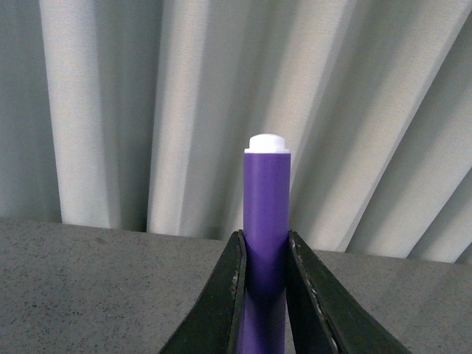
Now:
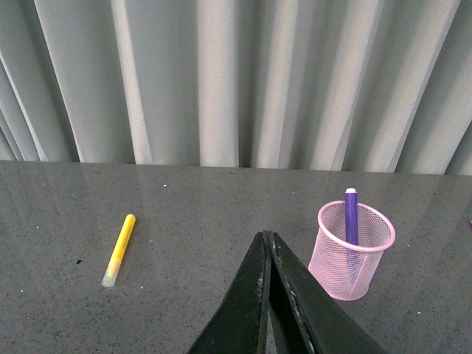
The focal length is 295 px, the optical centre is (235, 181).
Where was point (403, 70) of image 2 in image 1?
[369, 116]
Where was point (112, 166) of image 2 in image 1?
out of view
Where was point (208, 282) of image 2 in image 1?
out of view
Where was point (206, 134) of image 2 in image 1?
[61, 175]
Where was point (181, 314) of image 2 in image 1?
out of view
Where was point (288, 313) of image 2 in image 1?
on the gripper
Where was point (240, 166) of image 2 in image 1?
[125, 225]
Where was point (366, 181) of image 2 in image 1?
hidden
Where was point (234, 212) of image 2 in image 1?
[58, 337]
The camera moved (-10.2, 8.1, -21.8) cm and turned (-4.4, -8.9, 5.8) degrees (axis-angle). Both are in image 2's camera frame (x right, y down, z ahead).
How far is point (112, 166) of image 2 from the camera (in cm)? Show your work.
In image 1: out of view, so can't triangulate
Depth by eye ≈ 64.2 cm
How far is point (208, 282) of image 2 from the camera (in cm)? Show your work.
In image 1: out of view, so can't triangulate
Depth by eye ≈ 38.8 cm
